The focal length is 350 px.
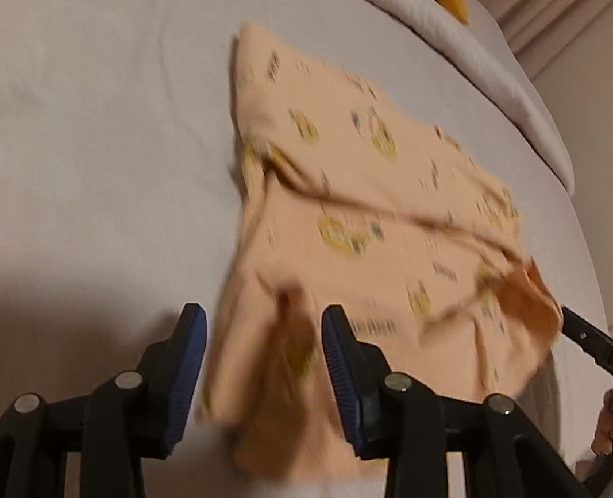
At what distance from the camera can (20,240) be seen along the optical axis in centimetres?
10.5

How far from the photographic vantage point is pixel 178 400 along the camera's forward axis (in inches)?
2.99

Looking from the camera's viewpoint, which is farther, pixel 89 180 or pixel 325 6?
pixel 325 6

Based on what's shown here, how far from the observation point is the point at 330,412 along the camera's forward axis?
13.8cm

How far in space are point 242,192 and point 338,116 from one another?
0.111 metres

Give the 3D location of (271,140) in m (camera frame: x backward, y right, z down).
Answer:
(-0.186, -0.019, -0.059)

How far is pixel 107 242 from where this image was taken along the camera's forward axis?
0.418 feet

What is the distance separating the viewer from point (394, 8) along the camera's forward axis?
49.5 cm

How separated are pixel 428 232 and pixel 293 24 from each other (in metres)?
0.239

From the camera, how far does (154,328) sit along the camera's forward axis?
4.94 inches

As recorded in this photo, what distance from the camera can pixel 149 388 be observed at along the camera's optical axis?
0.072 meters

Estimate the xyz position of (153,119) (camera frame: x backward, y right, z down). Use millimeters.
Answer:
(-165, -80, -68)

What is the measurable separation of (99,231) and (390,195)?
0.180 m

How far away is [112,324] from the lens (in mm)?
116

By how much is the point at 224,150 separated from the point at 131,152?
2.03 inches

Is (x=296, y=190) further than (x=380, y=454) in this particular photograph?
Yes

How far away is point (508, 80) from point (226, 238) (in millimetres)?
721

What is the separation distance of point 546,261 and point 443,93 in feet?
0.941

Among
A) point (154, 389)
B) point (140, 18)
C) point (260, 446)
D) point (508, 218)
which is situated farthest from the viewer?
point (508, 218)

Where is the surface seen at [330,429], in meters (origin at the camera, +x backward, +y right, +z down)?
(-0.137, 0.012, 0.077)

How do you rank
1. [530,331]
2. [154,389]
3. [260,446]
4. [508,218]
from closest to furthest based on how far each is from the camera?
[154,389] → [260,446] → [530,331] → [508,218]

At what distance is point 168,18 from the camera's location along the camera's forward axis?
208mm

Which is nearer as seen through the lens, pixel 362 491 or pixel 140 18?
pixel 362 491
